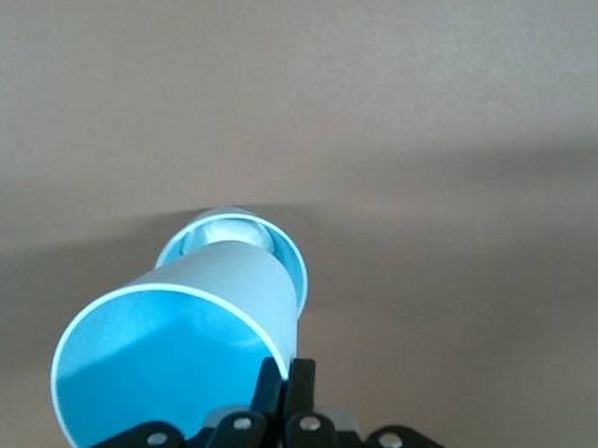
camera to the tilted light-blue cup at pixel x=170, y=347 distance pls Answer: roughly 20.1 cm
How far is the surface at x=385, y=156 from me, looking through this camera? Answer: roughly 32.9 cm
